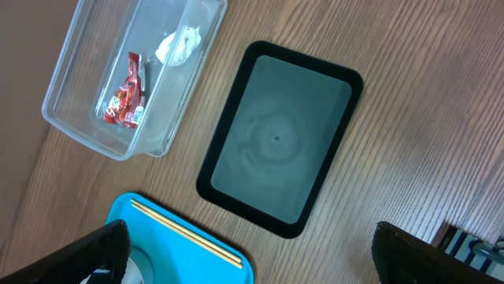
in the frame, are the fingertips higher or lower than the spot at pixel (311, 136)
Lower

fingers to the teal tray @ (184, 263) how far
Approximately 43.9 centimetres

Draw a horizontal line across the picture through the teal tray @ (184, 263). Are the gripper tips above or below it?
Above

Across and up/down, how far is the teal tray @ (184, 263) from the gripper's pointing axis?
12.2 centimetres to the left / 33.1 centimetres down

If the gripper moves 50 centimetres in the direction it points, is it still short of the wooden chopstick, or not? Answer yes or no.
No

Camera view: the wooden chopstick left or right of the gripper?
Left

